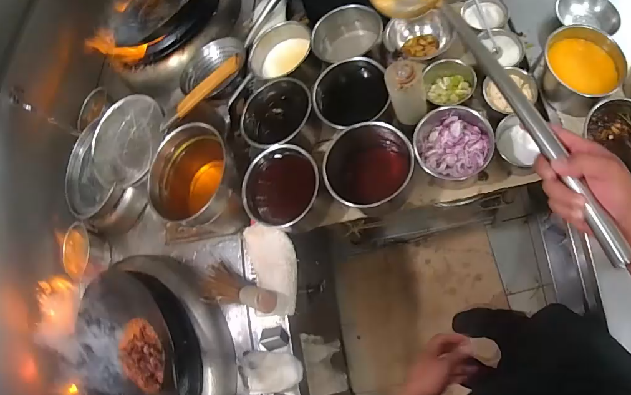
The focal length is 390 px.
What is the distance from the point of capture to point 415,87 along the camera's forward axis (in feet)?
2.251

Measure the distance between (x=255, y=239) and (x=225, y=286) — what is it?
0.555 feet

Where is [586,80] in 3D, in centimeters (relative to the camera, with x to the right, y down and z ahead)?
(54.3, -24.8, 61.9)

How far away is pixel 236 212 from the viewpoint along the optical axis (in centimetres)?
97.6

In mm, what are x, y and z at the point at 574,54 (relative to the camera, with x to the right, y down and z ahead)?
(508, -299, 609)

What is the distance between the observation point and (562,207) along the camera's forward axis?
342 millimetres

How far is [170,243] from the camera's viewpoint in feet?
3.654

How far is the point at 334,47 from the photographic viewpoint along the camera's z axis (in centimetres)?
96.7

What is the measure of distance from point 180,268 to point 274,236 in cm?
35.7

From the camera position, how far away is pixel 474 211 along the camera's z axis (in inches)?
47.81

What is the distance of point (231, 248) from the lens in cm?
102.1

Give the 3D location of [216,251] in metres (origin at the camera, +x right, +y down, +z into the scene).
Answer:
(-0.280, 0.145, 1.032)

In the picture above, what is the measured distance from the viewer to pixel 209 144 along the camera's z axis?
4.439 ft

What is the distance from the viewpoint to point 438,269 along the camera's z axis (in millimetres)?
1507
